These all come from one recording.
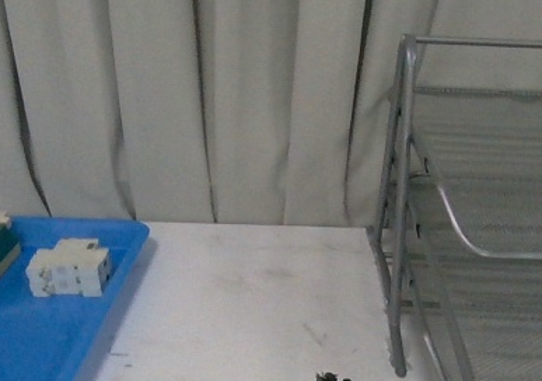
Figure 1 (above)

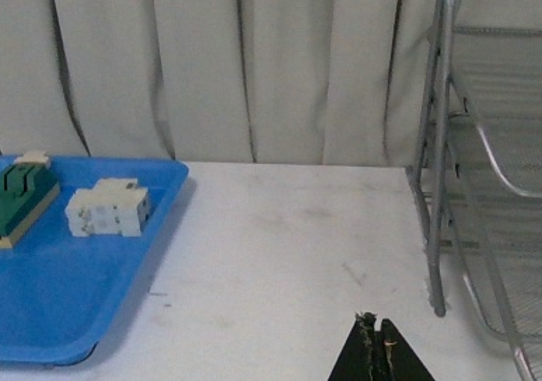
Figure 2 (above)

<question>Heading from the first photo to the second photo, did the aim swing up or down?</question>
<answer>down</answer>
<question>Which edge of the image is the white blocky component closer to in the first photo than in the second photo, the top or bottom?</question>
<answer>bottom</answer>
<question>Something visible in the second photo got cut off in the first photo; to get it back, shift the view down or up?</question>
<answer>down</answer>
